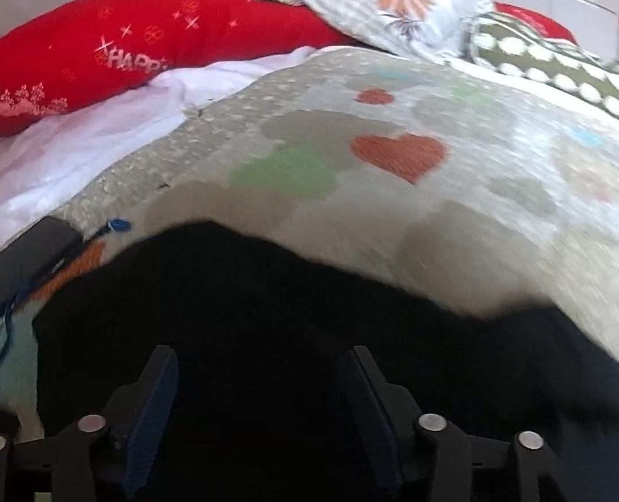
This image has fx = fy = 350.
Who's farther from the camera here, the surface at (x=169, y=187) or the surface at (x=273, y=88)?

The surface at (x=273, y=88)

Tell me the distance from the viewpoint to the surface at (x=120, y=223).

10.5 in

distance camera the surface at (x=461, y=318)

6.6 in

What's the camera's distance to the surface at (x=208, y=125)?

15.8 in

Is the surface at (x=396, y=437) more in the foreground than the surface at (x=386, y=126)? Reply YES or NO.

YES

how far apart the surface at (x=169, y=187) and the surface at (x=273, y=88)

9.5 in

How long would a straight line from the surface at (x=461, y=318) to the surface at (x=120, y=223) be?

10.4 in

